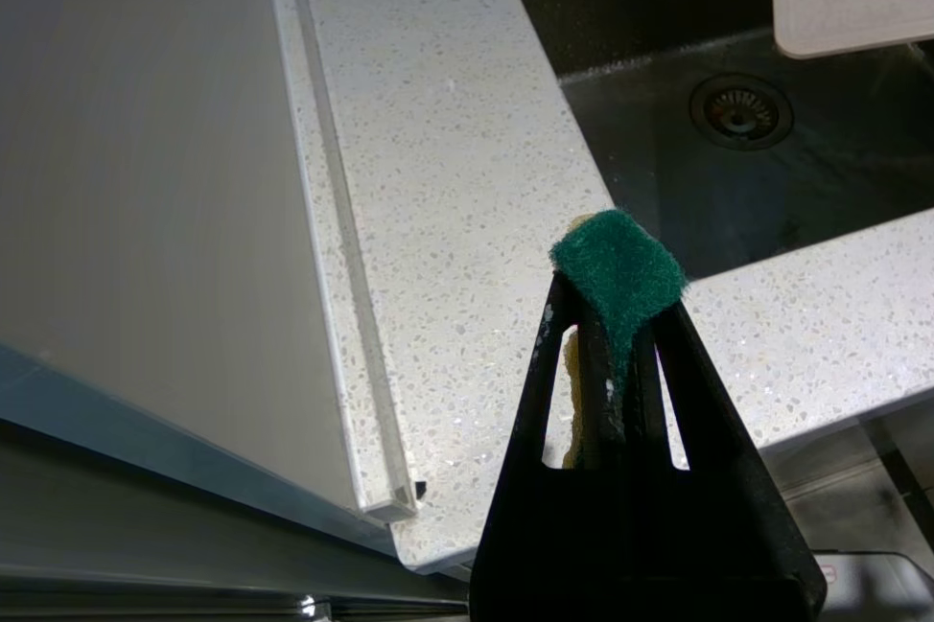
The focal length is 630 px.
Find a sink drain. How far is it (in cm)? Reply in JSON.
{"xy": [739, 106], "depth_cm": 72.0}
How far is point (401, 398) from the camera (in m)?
0.33
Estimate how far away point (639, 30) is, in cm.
71.1
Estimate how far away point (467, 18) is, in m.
0.47
